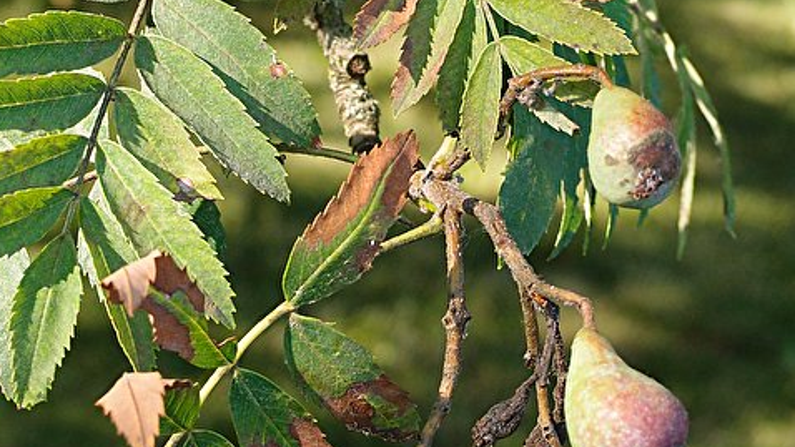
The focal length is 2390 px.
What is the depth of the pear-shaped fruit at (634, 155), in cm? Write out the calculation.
Endpoints: (626, 88), (626, 208)
Real size ≈ 2.1 cm
Size in the image = 208 - 88 = 120 px
Depth = focal length × real size / size in the image = 2390 × 2.1 / 120 = 41.8 cm
